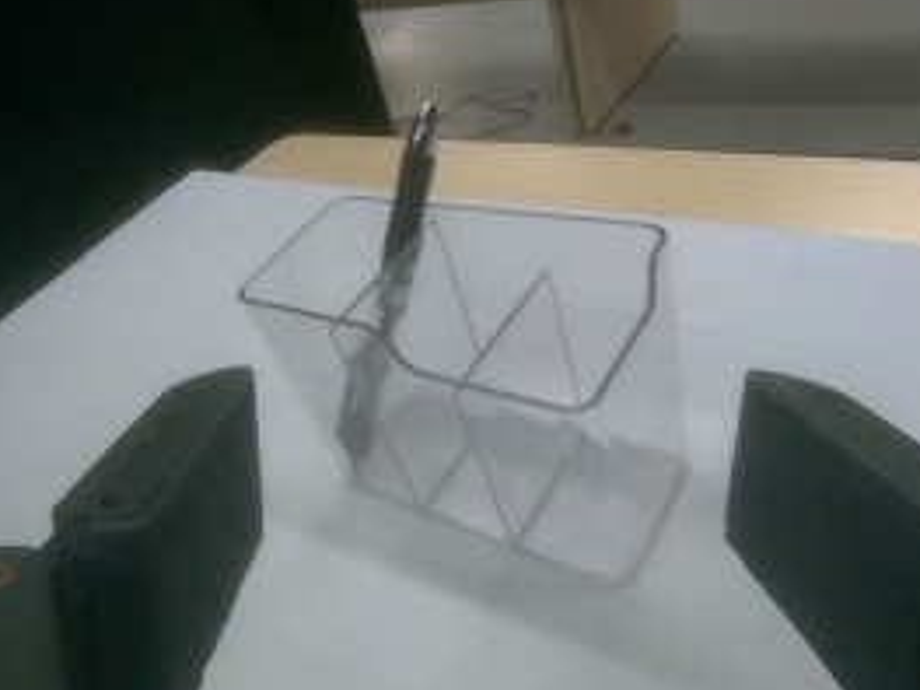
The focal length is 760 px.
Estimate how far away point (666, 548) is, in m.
0.254
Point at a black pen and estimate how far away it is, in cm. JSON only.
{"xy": [418, 159], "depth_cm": 24.7}
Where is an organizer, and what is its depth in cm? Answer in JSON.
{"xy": [480, 362], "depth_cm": 22.6}
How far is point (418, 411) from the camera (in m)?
0.237
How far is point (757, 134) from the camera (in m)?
1.678
